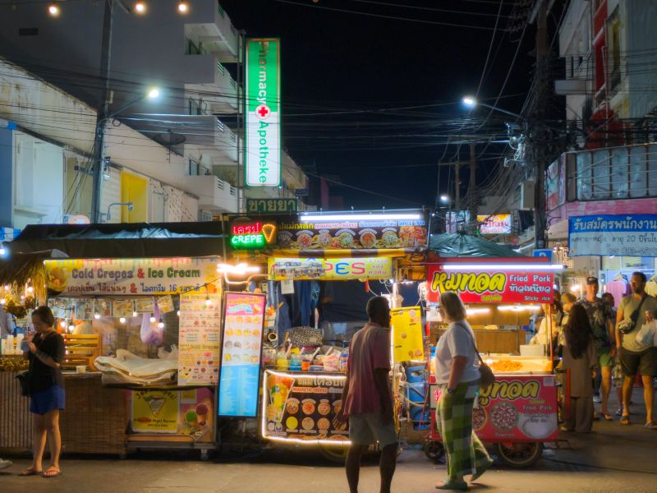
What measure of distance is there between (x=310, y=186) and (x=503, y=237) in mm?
34617

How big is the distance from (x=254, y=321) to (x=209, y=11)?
25.4 m

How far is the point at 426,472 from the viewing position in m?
7.58

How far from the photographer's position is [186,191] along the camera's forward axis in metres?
31.2

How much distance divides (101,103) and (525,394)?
13489 mm

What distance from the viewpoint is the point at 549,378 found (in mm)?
7855

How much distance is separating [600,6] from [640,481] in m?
18.3

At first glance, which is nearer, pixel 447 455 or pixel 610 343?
pixel 447 455

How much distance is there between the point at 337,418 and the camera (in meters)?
7.55

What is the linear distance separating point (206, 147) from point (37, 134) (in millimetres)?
13860

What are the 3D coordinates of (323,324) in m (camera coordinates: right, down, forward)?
(-0.09, 1.30, 11.38)

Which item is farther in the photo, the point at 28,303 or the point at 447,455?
the point at 28,303

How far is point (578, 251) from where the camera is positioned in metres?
14.2

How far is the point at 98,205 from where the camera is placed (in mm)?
16875

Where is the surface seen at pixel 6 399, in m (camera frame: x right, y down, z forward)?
(-3.99, 1.89, 8.48)

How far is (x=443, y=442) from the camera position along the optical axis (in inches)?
261

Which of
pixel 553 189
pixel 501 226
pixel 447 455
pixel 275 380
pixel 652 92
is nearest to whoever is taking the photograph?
pixel 447 455

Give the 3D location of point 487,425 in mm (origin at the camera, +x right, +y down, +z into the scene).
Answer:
(1804, 2027, 7781)

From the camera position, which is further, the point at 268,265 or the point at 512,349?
the point at 512,349

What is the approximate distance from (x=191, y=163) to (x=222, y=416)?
25.6 m

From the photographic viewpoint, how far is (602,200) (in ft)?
51.7

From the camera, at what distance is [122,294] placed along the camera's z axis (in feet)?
29.5

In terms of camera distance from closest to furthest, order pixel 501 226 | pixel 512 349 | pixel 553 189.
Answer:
pixel 512 349, pixel 553 189, pixel 501 226
